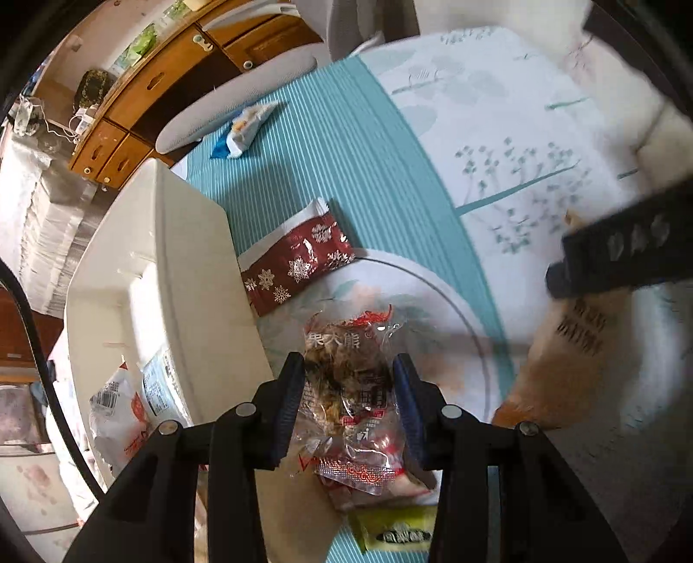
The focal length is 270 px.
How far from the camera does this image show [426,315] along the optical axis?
155 mm

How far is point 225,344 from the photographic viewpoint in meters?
0.14

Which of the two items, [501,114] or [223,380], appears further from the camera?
[501,114]

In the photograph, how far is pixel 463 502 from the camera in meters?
0.04

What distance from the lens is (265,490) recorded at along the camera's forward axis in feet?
0.35

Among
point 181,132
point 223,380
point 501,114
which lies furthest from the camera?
point 181,132

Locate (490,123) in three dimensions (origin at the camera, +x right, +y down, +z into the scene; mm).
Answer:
(112, -132, 153)

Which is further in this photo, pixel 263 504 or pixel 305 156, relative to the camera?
pixel 305 156

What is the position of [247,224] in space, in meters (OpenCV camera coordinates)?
(-0.080, -0.057, 0.204)

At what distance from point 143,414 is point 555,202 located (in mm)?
380

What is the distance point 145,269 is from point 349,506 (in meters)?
0.31

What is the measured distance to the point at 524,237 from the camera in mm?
140

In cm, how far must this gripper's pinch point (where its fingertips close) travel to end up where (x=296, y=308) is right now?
6.6

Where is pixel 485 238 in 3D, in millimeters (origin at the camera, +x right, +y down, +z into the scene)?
(88, -34, 148)

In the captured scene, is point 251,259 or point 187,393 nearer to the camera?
point 187,393

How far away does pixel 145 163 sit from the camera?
13.5cm

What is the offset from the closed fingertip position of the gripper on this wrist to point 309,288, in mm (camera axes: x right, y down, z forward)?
(-24, -38, 49)

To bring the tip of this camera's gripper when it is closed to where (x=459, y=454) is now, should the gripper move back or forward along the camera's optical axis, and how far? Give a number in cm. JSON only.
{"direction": "back", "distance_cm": 7.4}

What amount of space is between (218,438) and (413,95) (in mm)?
255

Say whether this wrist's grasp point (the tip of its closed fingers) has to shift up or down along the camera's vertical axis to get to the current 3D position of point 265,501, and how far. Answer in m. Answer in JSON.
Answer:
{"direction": "down", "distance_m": 0.071}

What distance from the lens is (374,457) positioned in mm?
132

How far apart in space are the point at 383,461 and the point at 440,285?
0.11 m

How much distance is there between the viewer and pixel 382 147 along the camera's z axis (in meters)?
0.18

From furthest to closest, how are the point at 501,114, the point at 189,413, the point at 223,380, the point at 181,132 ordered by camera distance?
the point at 181,132
the point at 501,114
the point at 223,380
the point at 189,413

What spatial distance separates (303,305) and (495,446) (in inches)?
5.69

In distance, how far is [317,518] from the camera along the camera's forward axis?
12.6 cm

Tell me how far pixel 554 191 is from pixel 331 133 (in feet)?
0.59
